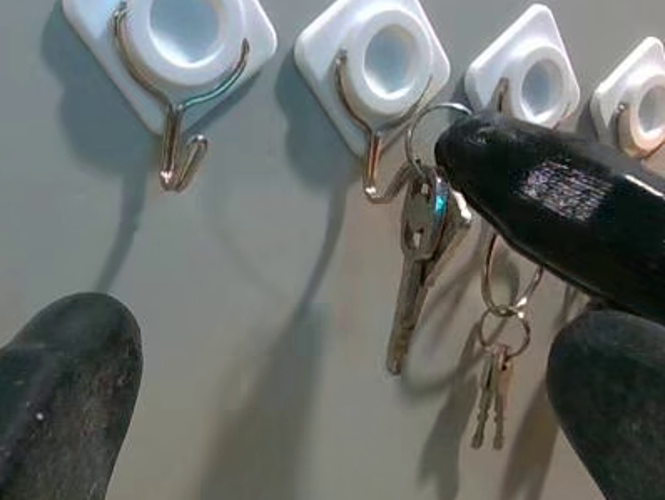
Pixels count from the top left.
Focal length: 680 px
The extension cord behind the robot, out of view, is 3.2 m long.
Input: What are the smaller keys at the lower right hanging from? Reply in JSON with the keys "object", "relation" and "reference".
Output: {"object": "smaller keys", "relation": "hanging from", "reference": "linked metal rings"}
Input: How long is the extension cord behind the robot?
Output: The extension cord is 3.2 m long.
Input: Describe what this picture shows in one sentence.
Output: Black gripper fingers are close to keys on metal rings, in front of a row of white wall hooks on a grey surface.
Input: How far is the grey panel at (259, 425) to the spot at (72, 116)?
Output: The estimated distance from the spot at (72, 116) to the grey panel at (259, 425) is 10.8 cm.
Input: Looking at this photo, what's the depth of the grey panel at (259, 425)?
Output: By my estimate, the grey panel at (259, 425) is 21.2 cm from the camera.
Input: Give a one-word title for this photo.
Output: Keys
